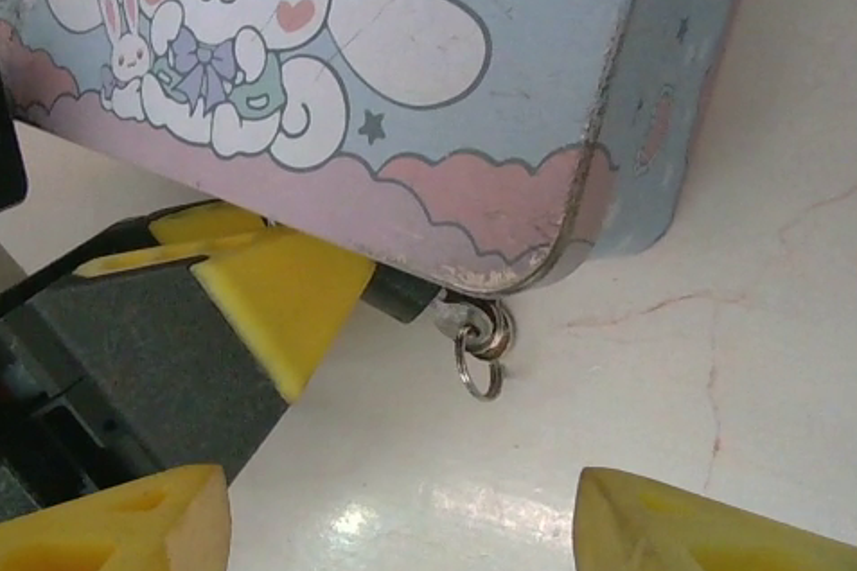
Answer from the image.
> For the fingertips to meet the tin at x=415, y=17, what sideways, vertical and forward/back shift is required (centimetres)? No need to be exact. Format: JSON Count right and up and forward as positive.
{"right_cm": 0, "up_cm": 5, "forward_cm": 5}
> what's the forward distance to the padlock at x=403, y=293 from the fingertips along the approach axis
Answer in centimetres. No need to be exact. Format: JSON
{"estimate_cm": 9}
